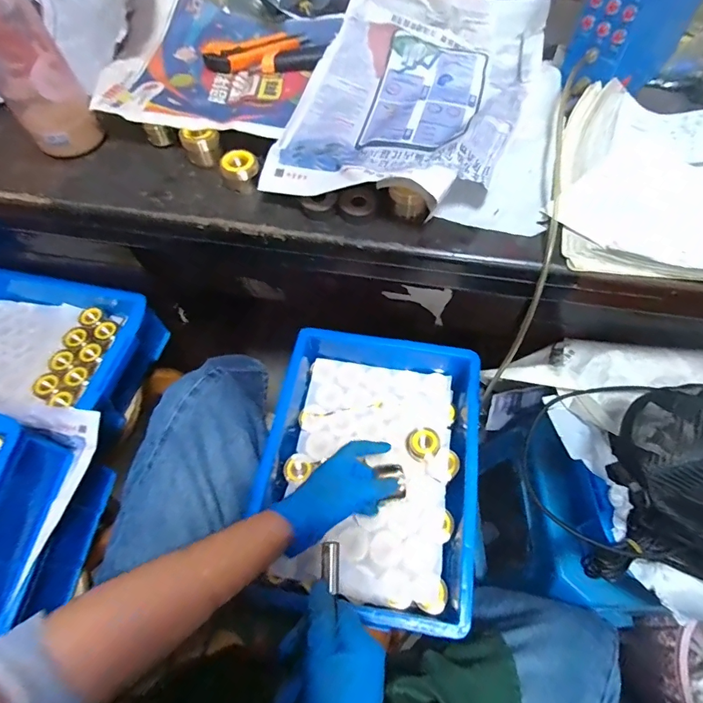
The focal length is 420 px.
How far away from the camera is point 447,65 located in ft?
1.662

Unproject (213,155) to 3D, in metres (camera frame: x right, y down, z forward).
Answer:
(-0.155, -0.223, 0.486)

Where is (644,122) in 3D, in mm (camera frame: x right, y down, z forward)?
(355, -276, 480)

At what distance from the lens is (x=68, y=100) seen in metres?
0.470

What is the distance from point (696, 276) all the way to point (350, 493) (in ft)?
1.318

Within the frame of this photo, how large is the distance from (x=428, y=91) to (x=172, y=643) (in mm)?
617

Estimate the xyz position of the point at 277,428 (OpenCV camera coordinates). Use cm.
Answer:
(-9.2, 9.8, 54.6)

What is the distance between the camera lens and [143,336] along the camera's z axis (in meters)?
0.688

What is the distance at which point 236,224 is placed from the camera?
45.1 centimetres

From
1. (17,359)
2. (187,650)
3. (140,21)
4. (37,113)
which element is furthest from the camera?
(17,359)

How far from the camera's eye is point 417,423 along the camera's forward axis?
60.0 centimetres

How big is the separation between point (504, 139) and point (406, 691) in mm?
574

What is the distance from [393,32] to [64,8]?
51.4 cm

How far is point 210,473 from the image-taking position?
17.88 inches

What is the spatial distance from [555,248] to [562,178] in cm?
10.5

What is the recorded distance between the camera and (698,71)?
1.729ft

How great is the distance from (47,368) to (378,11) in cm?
70.0

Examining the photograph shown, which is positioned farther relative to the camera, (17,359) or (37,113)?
(17,359)

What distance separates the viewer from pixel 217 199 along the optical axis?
0.482 metres

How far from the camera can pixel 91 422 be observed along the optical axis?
56.3 centimetres

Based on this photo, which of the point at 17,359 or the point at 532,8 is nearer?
the point at 532,8

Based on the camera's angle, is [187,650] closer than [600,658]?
Yes

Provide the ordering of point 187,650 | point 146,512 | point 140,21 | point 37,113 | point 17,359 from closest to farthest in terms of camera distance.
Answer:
1. point 187,650
2. point 146,512
3. point 37,113
4. point 140,21
5. point 17,359
